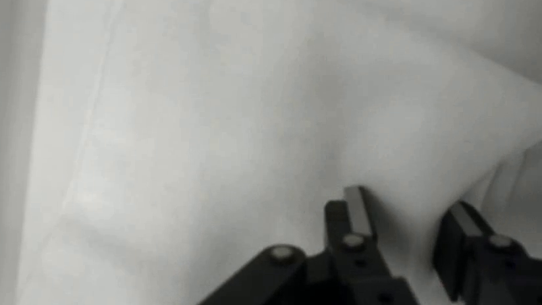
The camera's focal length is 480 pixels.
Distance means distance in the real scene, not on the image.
distance pixel (351, 20) to pixel (93, 62) = 9.9cm.
camera range to pixel (93, 62) = 19.0cm.
distance camera to pixel (121, 133) = 17.3cm.
